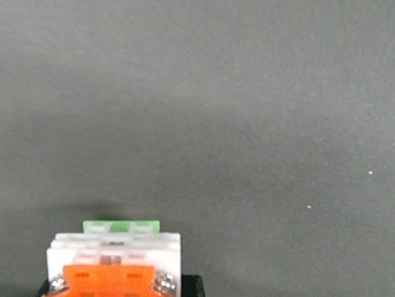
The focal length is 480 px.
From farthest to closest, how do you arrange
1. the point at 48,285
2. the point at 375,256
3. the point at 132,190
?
the point at 375,256 → the point at 132,190 → the point at 48,285

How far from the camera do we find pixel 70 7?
0.479ft

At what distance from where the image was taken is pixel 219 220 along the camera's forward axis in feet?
0.560

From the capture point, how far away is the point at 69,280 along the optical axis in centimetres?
12.2

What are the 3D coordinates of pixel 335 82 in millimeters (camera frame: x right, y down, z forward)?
(46, -22, 165)

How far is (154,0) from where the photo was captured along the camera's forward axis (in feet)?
0.491

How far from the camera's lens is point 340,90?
166 mm

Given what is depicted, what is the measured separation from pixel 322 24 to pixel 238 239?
3.12 inches

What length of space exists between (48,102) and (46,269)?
5.9 centimetres

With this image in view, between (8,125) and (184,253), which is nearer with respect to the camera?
(8,125)

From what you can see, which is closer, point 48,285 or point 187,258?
point 48,285

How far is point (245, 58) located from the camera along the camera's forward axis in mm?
158

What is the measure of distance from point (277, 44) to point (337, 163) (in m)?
0.047

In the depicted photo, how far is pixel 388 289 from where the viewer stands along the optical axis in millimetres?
188

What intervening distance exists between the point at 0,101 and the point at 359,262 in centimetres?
14.1

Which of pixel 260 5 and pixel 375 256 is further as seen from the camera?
pixel 375 256

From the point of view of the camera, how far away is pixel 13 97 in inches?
5.90

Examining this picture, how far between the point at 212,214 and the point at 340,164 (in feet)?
0.158

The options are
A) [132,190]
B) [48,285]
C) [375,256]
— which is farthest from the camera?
[375,256]

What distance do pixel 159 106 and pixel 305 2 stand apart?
0.190 ft

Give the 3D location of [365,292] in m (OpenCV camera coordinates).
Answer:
(0.063, 0.054, 0.187)

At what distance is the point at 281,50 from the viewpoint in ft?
0.524

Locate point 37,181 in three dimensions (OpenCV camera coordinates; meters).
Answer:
(-0.054, 0.011, 0.157)
